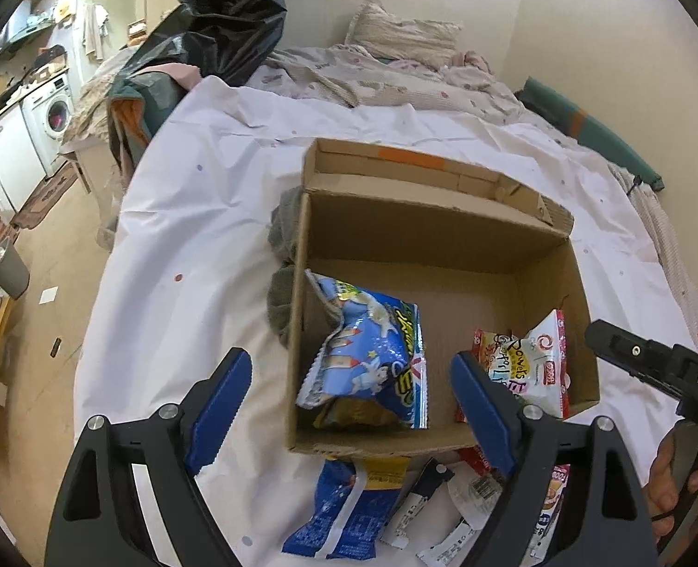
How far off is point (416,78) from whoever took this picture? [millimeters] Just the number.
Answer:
724
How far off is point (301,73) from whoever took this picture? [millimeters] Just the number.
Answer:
695
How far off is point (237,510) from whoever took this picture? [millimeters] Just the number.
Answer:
167
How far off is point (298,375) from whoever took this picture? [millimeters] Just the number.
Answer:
167
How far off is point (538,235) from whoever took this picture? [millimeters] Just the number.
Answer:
243
